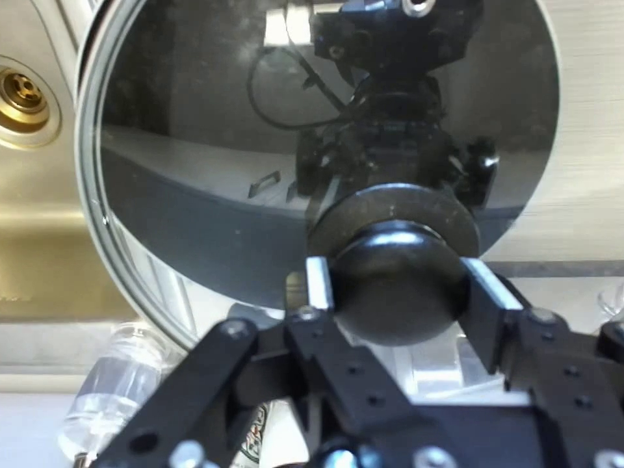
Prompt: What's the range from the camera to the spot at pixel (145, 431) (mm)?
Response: About 85 millimetres.

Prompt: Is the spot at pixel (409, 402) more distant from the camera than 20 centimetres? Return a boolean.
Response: False

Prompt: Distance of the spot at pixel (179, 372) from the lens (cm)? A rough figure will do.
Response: About 10 centimetres.

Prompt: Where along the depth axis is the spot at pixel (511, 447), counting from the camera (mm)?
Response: About 85 millimetres.

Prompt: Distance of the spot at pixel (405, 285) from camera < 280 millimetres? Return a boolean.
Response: True

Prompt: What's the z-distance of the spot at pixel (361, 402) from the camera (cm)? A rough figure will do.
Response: About 9 centimetres.

